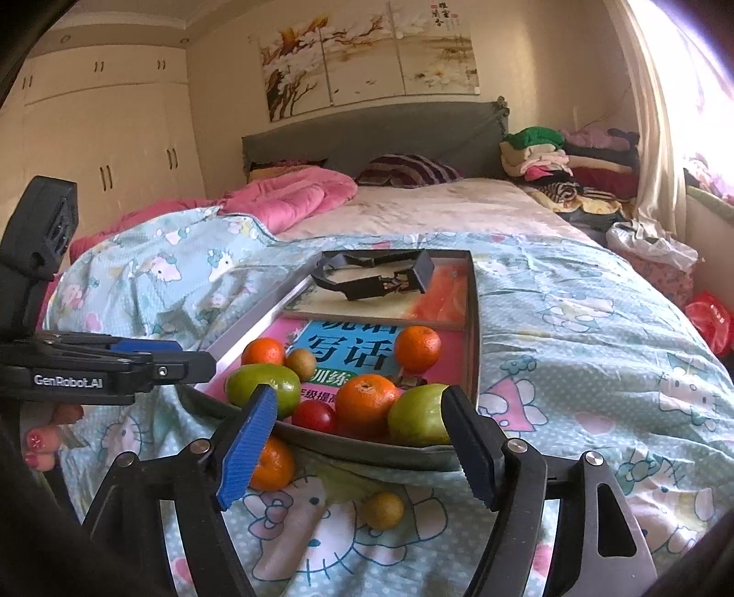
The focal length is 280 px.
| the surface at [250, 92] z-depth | 1.902 meters |
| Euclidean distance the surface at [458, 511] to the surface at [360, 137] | 2.233 meters |
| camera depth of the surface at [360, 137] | 1.831 meters |
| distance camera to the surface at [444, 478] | 0.127 meters |
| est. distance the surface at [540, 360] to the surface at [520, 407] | 0.042 meters |
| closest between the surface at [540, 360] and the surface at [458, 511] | the surface at [458, 511] |
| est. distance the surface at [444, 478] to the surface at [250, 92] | 3.021 meters |
